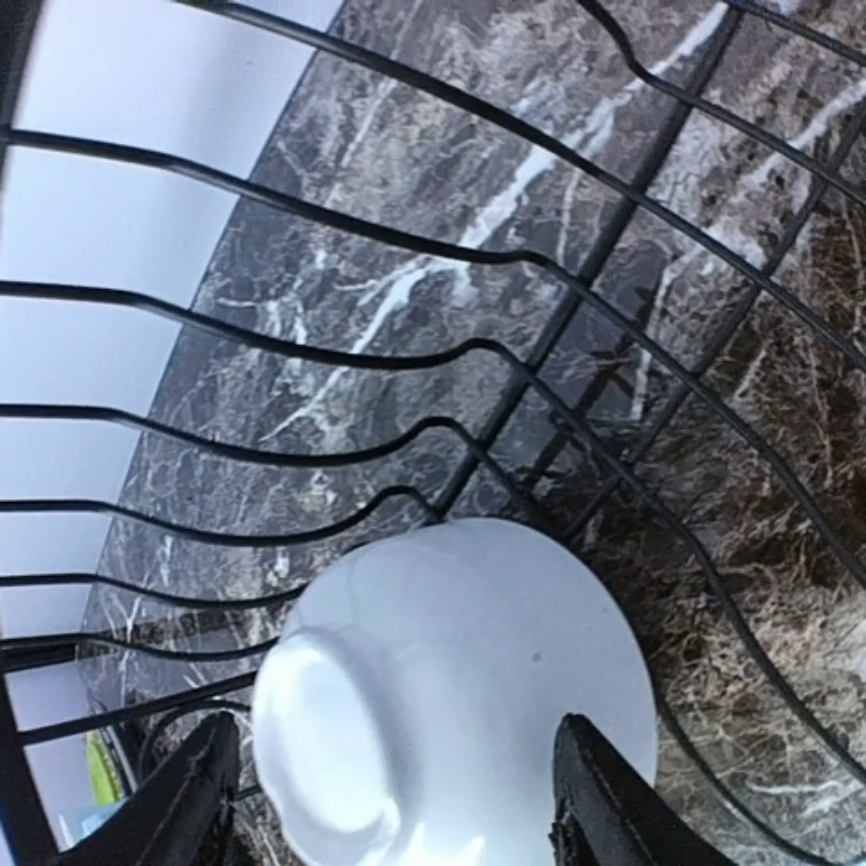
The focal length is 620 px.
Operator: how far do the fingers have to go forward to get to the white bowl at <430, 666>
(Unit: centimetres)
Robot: Approx. 2.0 centimetres
